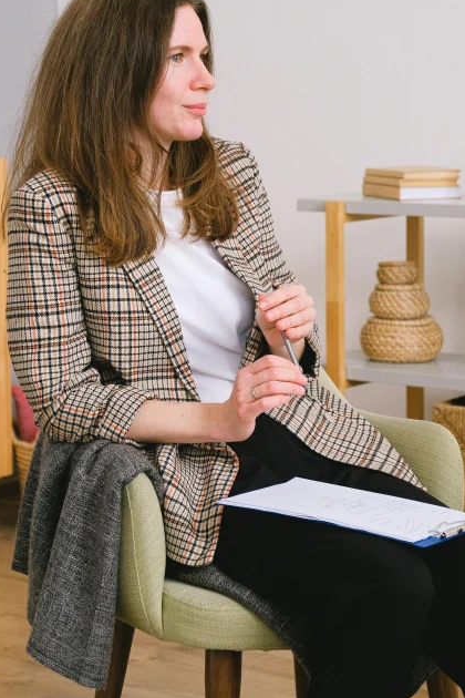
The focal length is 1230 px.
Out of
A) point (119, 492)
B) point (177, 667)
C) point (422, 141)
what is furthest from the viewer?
point (422, 141)

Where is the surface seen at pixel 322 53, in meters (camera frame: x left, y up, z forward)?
(-0.23, 0.76, 3.13)

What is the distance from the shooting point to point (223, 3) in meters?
3.26

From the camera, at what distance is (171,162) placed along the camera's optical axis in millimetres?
1822

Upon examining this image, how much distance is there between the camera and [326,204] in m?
2.77

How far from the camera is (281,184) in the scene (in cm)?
328

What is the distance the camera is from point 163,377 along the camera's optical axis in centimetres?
169

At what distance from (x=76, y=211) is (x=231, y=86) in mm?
1736

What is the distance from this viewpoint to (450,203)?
264cm

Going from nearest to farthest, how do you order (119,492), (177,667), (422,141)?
1. (119,492)
2. (177,667)
3. (422,141)

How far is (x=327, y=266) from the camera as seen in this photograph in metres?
2.80

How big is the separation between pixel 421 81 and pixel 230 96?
0.56 meters

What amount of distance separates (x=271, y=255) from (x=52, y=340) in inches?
16.1

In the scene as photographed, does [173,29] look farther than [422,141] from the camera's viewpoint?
No

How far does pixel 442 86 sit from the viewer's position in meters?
2.98

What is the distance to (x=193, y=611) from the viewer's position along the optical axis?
60.6 inches

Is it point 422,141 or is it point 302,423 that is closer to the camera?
point 302,423

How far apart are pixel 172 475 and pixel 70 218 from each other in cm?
37

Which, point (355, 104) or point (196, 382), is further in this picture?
point (355, 104)

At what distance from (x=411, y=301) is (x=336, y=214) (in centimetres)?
26

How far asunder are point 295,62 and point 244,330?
1.58 metres

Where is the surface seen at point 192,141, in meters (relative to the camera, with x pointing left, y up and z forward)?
(0.06, 0.31, 1.84)

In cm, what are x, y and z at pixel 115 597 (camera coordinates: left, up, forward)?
(15, -31, 155)
